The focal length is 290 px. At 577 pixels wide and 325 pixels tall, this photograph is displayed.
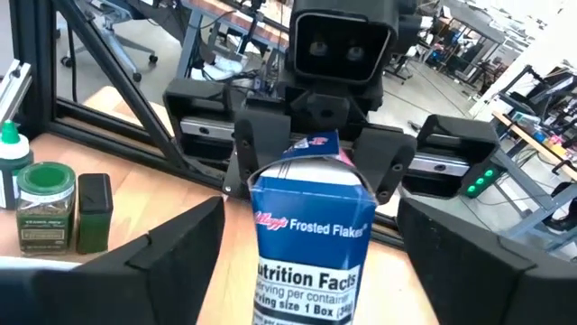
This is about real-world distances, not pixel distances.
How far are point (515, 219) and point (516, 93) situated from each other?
1.598m

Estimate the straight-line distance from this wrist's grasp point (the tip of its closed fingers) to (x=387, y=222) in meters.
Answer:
0.579

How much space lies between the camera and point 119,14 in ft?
6.127

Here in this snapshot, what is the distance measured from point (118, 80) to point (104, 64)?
0.026m

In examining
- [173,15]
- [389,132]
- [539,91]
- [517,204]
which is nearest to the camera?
[389,132]

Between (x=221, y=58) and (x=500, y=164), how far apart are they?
2.856 m

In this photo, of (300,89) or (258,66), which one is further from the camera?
(258,66)

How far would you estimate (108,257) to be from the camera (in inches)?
2.47

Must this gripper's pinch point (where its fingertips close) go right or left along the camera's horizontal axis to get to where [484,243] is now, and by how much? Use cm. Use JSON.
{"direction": "right", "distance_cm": 3.7}

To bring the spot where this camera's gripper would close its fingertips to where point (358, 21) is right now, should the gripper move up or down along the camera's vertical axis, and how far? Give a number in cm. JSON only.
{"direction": "up", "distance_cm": 8.1}

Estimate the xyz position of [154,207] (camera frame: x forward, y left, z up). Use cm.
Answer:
(43.8, 19.8, -7.0)

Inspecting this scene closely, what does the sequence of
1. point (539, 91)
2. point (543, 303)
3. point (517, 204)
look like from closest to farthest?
point (543, 303) < point (517, 204) < point (539, 91)

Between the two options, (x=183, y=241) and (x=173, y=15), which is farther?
(x=173, y=15)

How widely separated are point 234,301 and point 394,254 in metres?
0.356

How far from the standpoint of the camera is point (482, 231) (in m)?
0.076

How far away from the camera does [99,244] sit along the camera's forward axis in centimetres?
33.8

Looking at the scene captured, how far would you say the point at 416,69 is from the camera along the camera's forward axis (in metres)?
5.629

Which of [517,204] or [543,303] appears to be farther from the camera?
[517,204]

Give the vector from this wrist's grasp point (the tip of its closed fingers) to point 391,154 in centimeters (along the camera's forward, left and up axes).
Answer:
(4.2, -4.4, 2.1)

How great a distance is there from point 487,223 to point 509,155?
0.947 metres

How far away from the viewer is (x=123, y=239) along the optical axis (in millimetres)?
380

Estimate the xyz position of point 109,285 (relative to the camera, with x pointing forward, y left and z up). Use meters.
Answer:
(0.048, 0.029, -0.020)

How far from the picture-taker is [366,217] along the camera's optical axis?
7.1cm

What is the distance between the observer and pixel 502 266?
0.061 meters

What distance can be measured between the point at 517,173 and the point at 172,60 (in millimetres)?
3433

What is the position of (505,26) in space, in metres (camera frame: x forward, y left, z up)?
(4.533, -3.415, 2.087)

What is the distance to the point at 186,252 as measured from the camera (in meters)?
0.074
